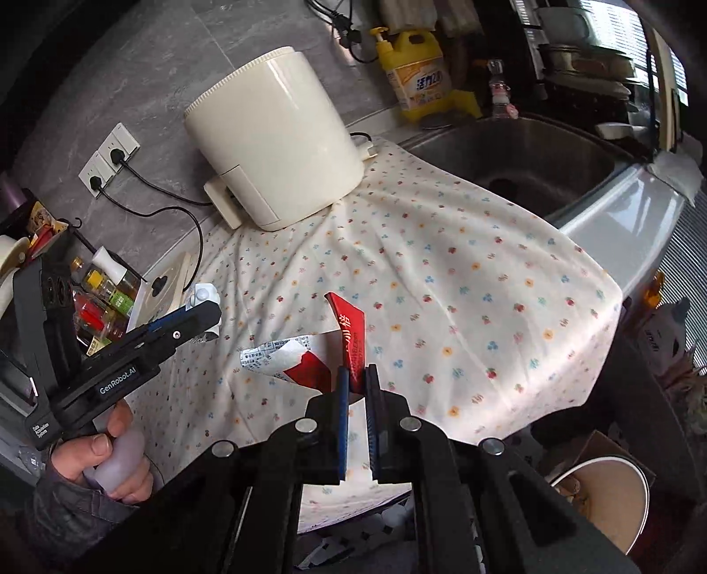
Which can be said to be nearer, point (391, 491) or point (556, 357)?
point (556, 357)

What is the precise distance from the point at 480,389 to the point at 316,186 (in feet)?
1.08

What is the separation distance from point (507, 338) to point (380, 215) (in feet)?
0.73

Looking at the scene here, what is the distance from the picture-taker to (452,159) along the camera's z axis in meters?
0.47

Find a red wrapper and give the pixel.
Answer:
(349, 340)

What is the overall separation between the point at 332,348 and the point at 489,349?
0.12 meters

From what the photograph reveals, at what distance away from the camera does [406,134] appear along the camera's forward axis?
1.532ft

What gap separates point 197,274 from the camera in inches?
18.67

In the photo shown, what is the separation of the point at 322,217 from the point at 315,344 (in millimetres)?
291

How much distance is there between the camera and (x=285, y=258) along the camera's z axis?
1.204 feet

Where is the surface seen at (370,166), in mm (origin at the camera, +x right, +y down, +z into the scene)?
(29, -225, 409)

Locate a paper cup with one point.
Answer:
[597,499]

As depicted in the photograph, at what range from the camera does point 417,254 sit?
0.27m

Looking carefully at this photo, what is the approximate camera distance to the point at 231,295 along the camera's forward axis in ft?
1.21

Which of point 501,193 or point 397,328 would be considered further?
point 501,193

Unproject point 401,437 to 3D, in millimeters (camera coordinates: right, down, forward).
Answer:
(14, 41, 73)

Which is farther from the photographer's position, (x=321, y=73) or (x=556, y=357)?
(x=321, y=73)

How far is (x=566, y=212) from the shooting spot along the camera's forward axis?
0.691ft

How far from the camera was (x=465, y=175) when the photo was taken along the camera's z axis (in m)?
0.49
